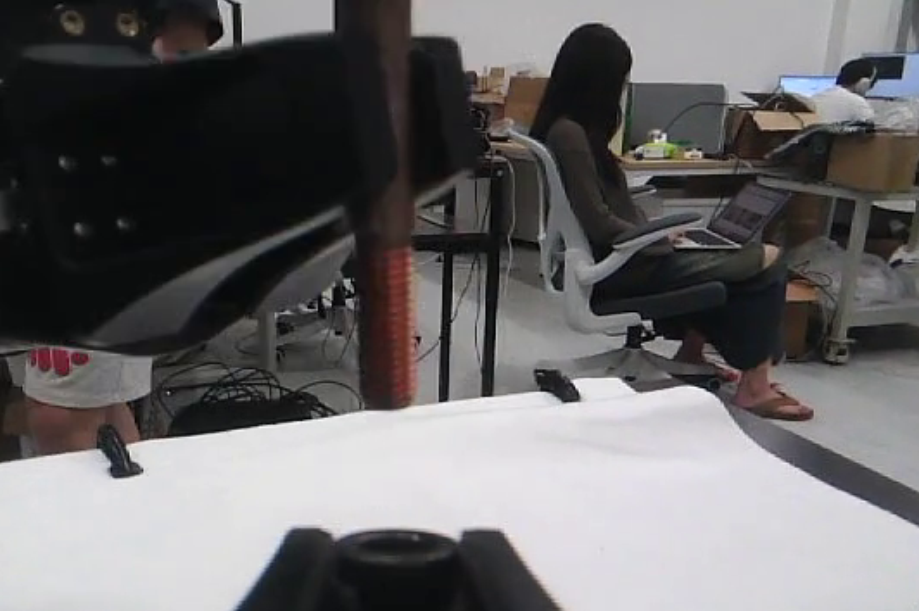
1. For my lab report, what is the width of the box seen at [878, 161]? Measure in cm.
21.1 centimeters
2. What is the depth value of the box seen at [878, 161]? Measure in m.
3.238 meters
